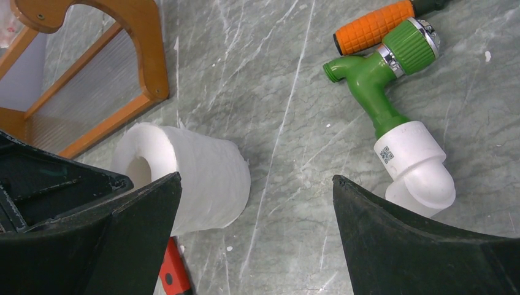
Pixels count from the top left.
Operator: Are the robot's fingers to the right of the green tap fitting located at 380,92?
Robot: no
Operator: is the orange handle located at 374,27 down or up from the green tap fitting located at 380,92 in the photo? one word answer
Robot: up
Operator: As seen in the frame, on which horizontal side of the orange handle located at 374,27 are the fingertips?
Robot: left
